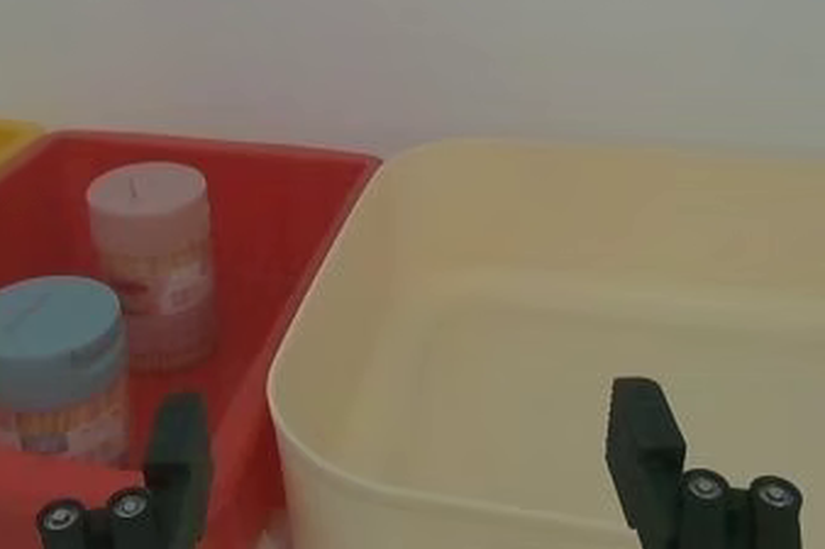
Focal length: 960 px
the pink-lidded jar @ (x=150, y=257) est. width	4.5 centimetres
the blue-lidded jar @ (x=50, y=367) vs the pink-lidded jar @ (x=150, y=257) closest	the blue-lidded jar
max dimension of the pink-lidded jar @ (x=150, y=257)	8.9 centimetres
